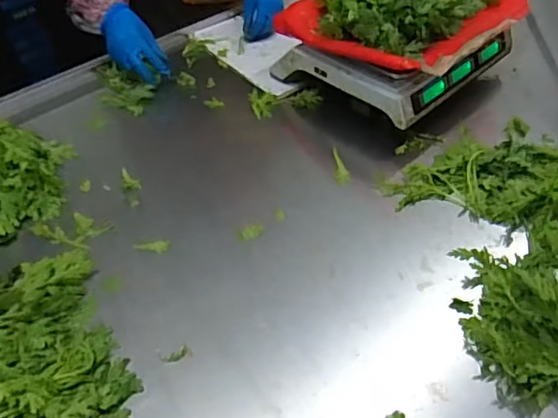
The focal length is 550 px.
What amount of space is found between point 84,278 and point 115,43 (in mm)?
455

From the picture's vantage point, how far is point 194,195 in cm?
82.1

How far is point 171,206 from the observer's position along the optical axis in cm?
80.9

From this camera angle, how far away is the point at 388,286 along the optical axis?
68.4 centimetres

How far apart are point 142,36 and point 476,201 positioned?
2.094ft

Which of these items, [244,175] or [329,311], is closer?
[329,311]

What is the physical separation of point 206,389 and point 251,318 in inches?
3.85

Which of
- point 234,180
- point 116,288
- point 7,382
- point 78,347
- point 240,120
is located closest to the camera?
point 7,382

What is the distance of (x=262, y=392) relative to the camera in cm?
60.5

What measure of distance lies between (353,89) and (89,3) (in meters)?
0.506

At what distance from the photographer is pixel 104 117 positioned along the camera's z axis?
95.5 cm

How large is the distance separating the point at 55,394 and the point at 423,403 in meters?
0.375

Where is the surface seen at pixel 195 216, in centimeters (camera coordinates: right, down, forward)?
(-11.5, 1.1, 79.3)

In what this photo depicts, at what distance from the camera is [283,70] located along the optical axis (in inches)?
39.49

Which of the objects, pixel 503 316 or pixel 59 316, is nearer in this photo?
pixel 503 316

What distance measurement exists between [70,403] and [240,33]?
0.802 metres

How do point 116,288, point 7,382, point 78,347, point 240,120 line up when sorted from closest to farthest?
point 7,382 < point 78,347 < point 116,288 < point 240,120

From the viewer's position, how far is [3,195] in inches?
31.63

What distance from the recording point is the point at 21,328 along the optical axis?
64.7 cm

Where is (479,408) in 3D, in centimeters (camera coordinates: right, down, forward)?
(21.7, 21.7, 57.6)

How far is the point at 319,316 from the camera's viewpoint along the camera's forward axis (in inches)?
26.01

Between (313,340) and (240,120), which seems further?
(240,120)

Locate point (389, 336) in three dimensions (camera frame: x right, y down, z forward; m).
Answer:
(0.129, 0.149, 0.635)
